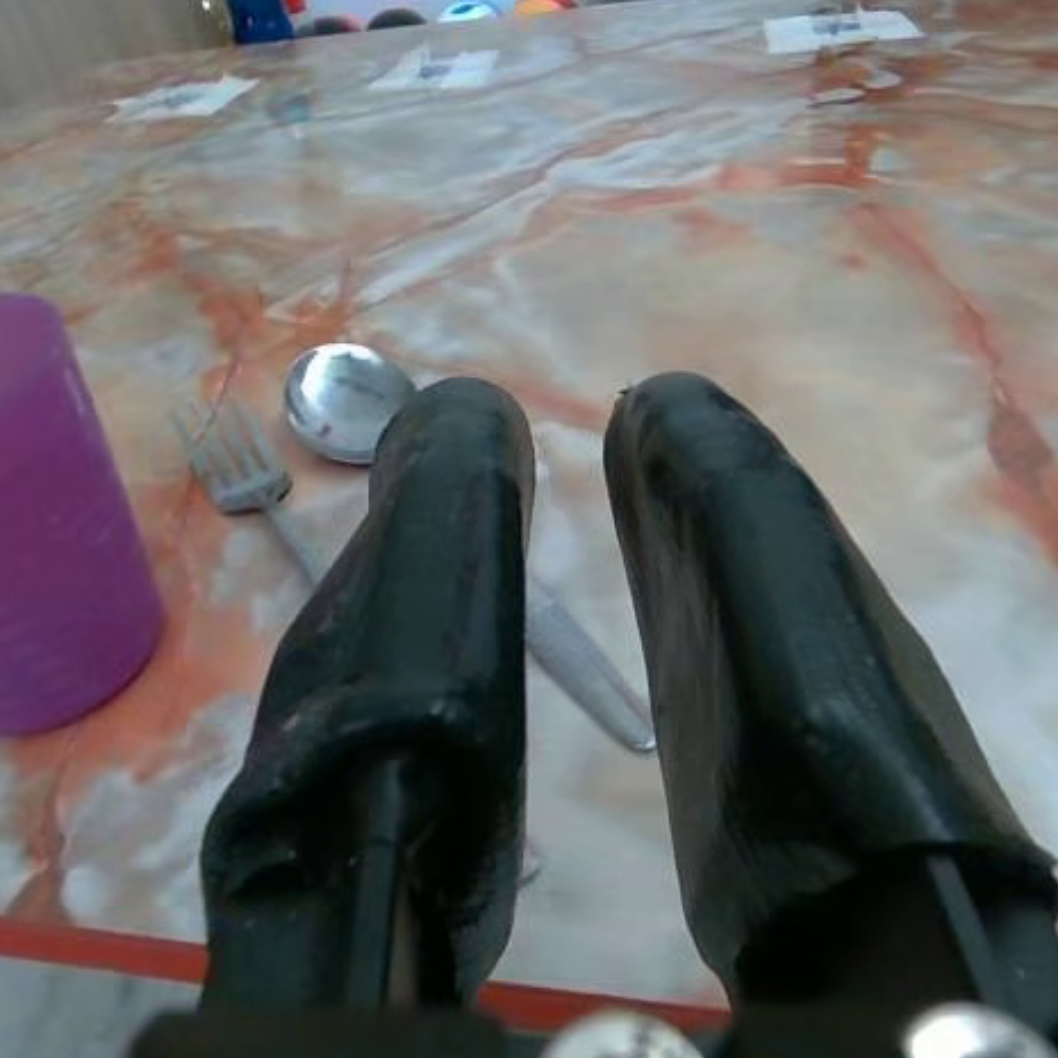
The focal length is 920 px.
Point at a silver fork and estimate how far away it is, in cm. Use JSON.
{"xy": [244, 478], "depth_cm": 28.5}
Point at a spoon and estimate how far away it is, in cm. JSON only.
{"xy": [346, 392], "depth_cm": 28.2}
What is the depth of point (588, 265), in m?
0.384
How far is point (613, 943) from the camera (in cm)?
15.9
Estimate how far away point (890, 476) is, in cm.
25.0
